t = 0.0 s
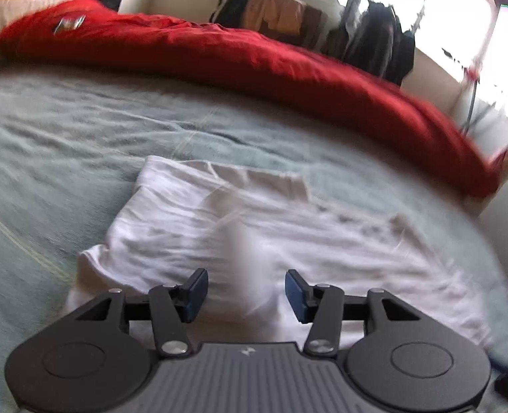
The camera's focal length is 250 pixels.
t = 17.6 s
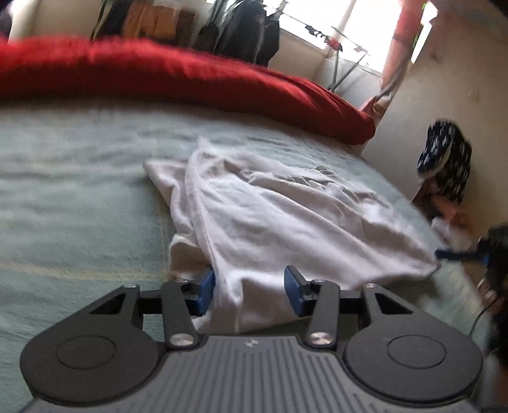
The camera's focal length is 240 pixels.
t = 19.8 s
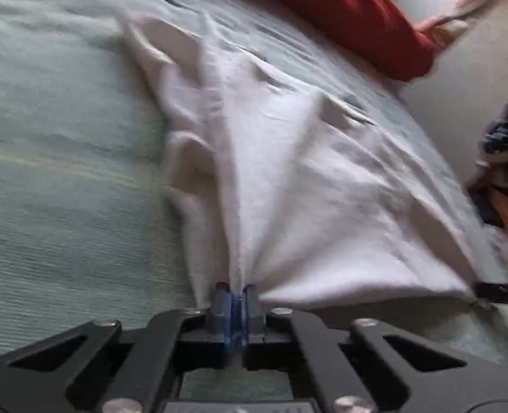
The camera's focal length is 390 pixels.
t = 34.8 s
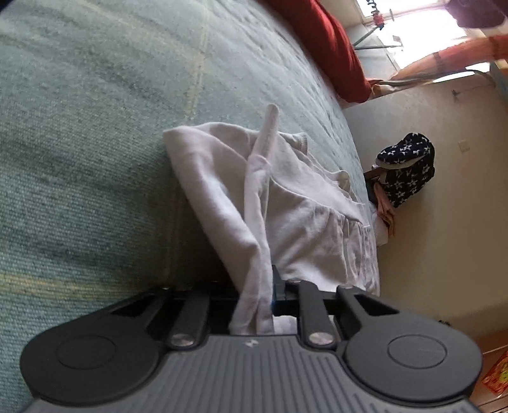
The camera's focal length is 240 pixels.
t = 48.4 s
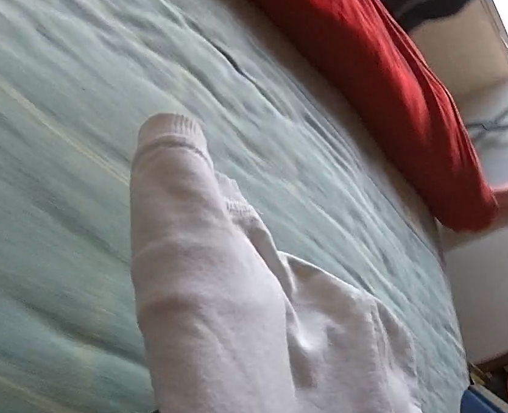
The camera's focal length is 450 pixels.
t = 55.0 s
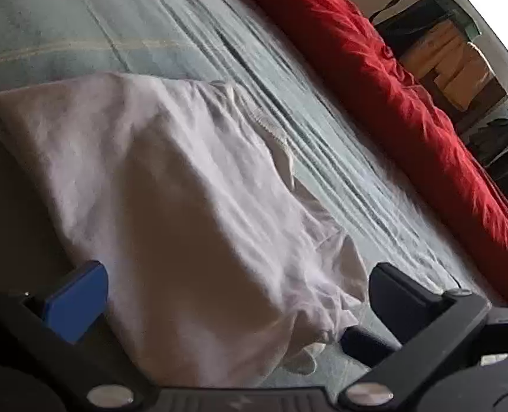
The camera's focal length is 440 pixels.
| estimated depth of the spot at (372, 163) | 70.8 cm |
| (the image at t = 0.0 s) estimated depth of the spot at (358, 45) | 105.9 cm |
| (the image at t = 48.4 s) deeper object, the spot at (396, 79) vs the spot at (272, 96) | the spot at (396, 79) |
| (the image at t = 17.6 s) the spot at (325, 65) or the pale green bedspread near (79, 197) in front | the pale green bedspread near (79, 197) |
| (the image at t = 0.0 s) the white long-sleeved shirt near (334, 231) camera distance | 23.1 cm |
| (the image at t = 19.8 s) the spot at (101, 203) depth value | 15.8 cm |
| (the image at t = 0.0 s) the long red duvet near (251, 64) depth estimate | 43.1 cm |
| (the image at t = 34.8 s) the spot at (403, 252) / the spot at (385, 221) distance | 41.4 cm |
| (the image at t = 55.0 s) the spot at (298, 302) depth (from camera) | 25.3 cm |
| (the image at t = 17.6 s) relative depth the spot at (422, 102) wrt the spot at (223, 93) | 75.7 cm |
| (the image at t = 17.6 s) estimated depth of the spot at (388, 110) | 157.7 cm |
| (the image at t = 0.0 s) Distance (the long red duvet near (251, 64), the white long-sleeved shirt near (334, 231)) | 37.3 cm |
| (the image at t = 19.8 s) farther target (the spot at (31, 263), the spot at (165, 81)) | the spot at (165, 81) |
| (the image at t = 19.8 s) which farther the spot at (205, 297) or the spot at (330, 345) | the spot at (205, 297) |
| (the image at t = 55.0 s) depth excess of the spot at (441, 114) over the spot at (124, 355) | 95.0 cm |
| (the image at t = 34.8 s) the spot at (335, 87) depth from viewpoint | 79.5 cm |
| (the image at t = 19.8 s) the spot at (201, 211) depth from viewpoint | 17.2 cm |
